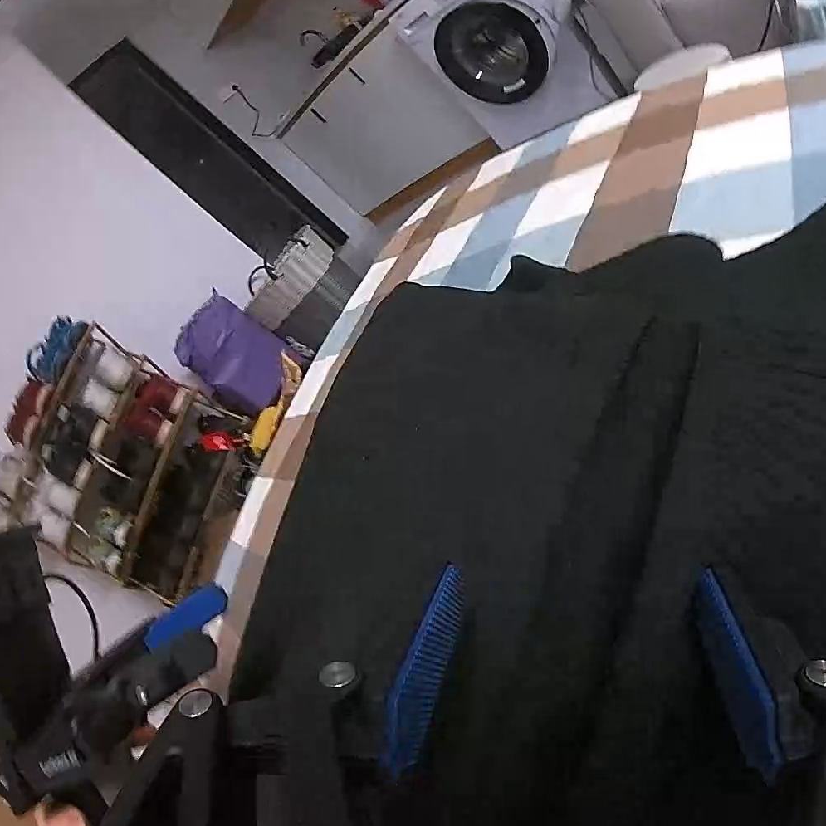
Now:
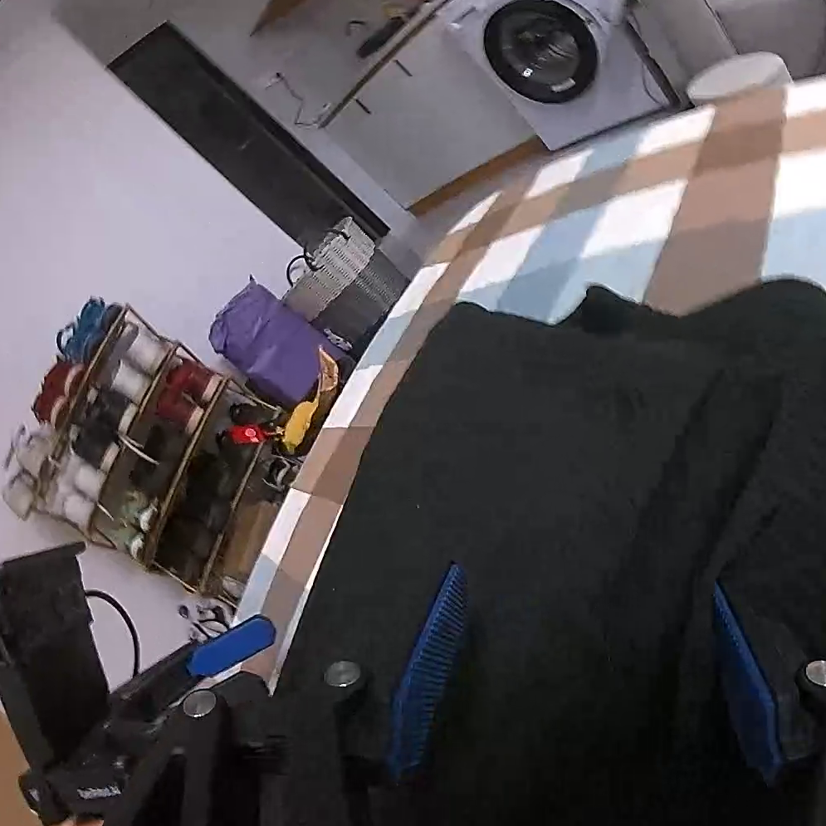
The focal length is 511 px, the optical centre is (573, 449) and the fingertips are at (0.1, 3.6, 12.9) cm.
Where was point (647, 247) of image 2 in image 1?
[572, 222]
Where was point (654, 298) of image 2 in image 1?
[574, 263]
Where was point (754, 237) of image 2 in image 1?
[665, 203]
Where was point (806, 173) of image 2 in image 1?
[717, 143]
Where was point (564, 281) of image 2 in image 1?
[498, 258]
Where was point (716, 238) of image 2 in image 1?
[632, 208]
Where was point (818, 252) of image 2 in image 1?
[722, 209]
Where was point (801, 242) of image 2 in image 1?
[706, 203]
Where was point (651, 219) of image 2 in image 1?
[577, 197]
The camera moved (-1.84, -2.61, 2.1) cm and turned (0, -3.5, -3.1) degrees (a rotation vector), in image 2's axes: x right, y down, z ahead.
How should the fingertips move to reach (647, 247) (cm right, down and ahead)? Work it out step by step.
In image 1: (572, 222)
Lens distortion: too large to triangulate
Estimated depth ~ 28.3 cm
Right of the camera ~ 4.4 cm
Down from the camera ~ -11.9 cm
Offset = (right, down, depth) - fingertips = (4.4, -11.9, 28.3) - (0.1, 3.6, 12.9) = (4.3, -15.5, 15.4) cm
Would closing now pinch that exact spot? no
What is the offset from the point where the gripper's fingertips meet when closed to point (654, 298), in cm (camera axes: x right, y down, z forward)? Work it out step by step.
In image 1: (574, 263)
Lens distortion: small
With the camera's turn undone = (574, 263) rotated by (0, 3.5, 3.1) degrees = (615, 264)
Parallax in x = 615 - 654 = -39 px
Pixels from centre = 615 - 573 = 42 px
Depth = (focal length * move right - pixels from centre * move ahead) / parallax = (511 * (-1.84) - 42 * 2.1) / (-39) = (-940.24 - 88.2) / (-39) = -1028.44 / (-39) = 26.4 cm
Right of the camera ~ 4.4 cm
Down from the camera ~ -8.1 cm
Offset = (right, down, depth) - fingertips = (4.4, -8.1, 26.4) - (0.1, 3.6, 12.9) = (4.3, -11.7, 13.5) cm
Would closing now pinch that exact spot? no
